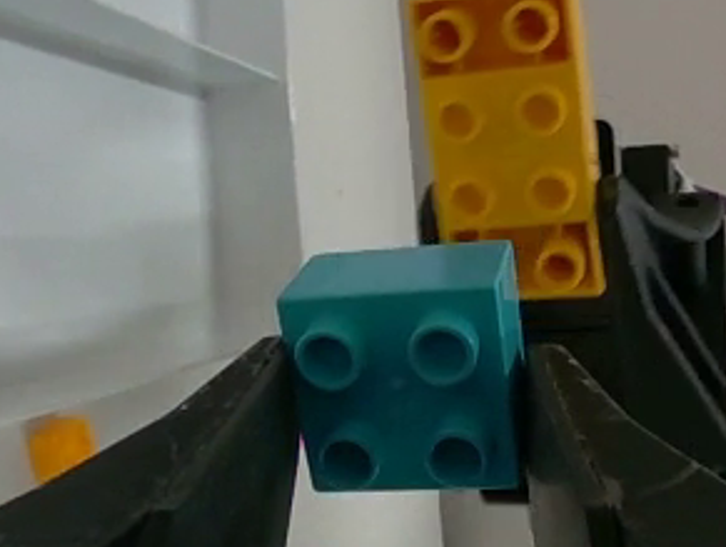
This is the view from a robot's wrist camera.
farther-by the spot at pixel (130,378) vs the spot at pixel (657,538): 26 centimetres.
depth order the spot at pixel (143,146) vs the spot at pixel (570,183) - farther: The spot at pixel (143,146).
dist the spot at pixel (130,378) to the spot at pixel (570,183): 20 centimetres.
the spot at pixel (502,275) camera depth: 14 centimetres.
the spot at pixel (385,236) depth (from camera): 64 centimetres.
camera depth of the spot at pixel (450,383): 13 centimetres.
